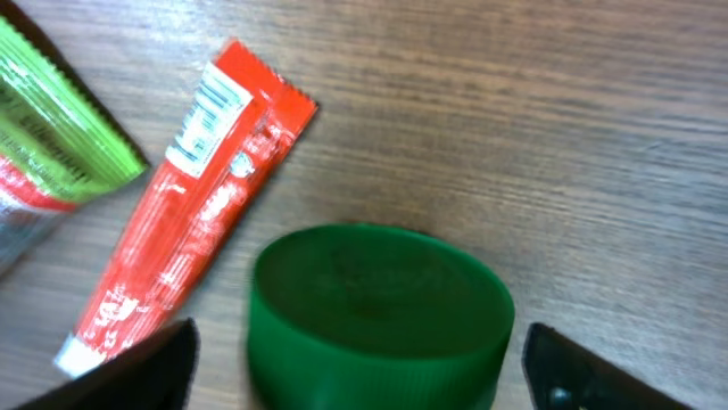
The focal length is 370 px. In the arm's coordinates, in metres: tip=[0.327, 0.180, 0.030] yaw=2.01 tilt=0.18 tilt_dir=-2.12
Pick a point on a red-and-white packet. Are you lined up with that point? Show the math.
Red-and-white packet: at (251, 113)
Where the gripper would land: (359, 339)
Error right in the image ≈ -0.038 m
Error up in the image ≈ 0.055 m
Image right, in the arm's axes = (cos(yaw), sin(yaw)) = (cos(2.01), sin(2.01)) = (-0.425, 0.905)
Image up, in the arm's axes = (-sin(yaw), cos(yaw)) = (-0.905, -0.425)
Move = error right × image right + error up × image up = -0.038 × (-0.425, 0.905) + 0.055 × (-0.905, -0.425) = (-0.034, -0.058) m
Target = tip + move = (0.327, 0.180) + (-0.034, -0.058) = (0.293, 0.122) m
Length of the move = √((-0.034)² + (-0.058)²) = 0.067 m
Lined up (within 0.02 m)? 0.067 ≥ 0.02, so no
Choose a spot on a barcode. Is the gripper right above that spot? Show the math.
Barcode: at (223, 98)
Where the gripper would land: (359, 339)
Error right in the image ≈ -0.047 m
Error up in the image ≈ 0.060 m
Image right, in the arm's axes = (cos(yaw), sin(yaw)) = (cos(2.01), sin(2.01)) = (-0.425, 0.905)
Image up, in the arm's axes = (-sin(yaw), cos(yaw)) = (-0.905, -0.425)
Move = error right × image right + error up × image up = -0.047 × (-0.425, 0.905) + 0.060 × (-0.905, -0.425) = (-0.034, -0.068) m
Target = tip + move = (0.327, 0.180) + (-0.034, -0.068) = (0.293, 0.112) m
Length of the move = √((-0.034)² + (-0.068)²) = 0.076 m
Lined up (within 0.02 m)? 0.076 ≥ 0.02, so no
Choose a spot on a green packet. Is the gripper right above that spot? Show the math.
Green packet: at (72, 160)
Where the gripper would land: (359, 339)
Error right in the image ≈ -0.099 m
Error up in the image ≈ 0.041 m
Image right, in the arm's axes = (cos(yaw), sin(yaw)) = (cos(2.01), sin(2.01)) = (-0.425, 0.905)
Image up, in the arm's axes = (-sin(yaw), cos(yaw)) = (-0.905, -0.425)
Move = error right × image right + error up × image up = -0.099 × (-0.425, 0.905) + 0.041 × (-0.905, -0.425) = (0.005, -0.107) m
Target = tip + move = (0.327, 0.180) + (0.005, -0.107) = (0.332, 0.073) m
Length of the move = √(0.005² + (-0.107)²) = 0.107 m
Lined up (within 0.02 m)? 0.107 ≥ 0.02, so no
